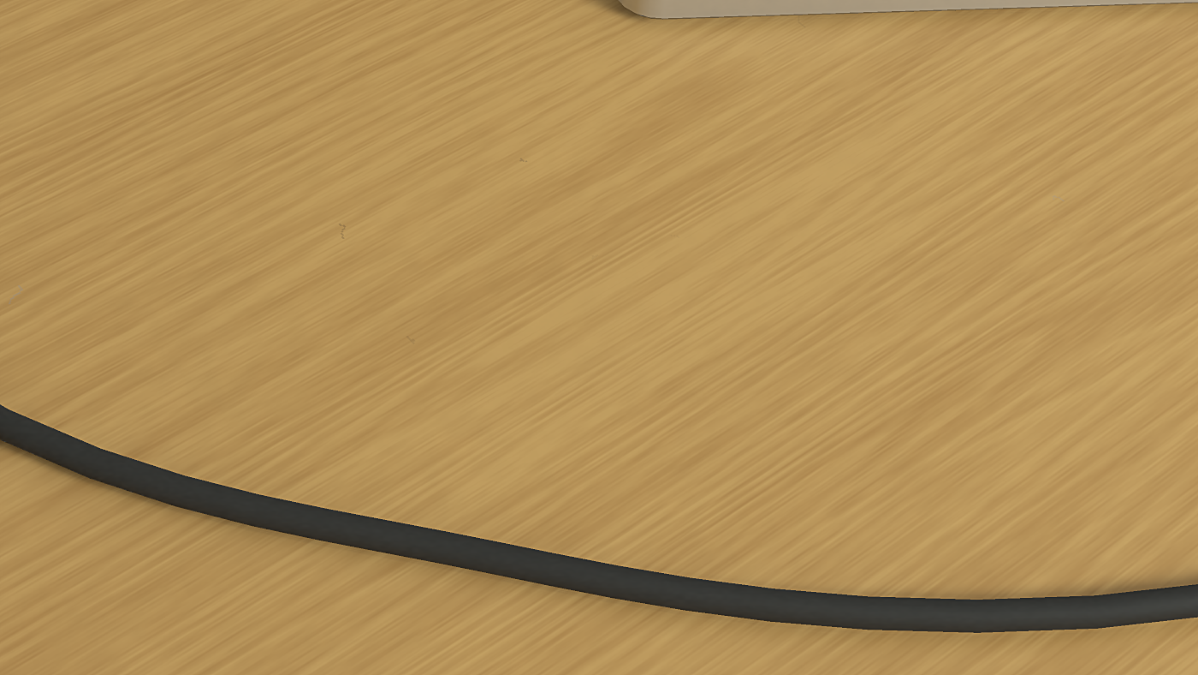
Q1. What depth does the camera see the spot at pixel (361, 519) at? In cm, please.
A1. 31.7 cm

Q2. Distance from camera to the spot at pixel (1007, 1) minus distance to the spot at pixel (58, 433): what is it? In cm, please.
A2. 7.6 cm

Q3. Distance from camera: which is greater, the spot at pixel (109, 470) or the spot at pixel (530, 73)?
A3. the spot at pixel (530, 73)

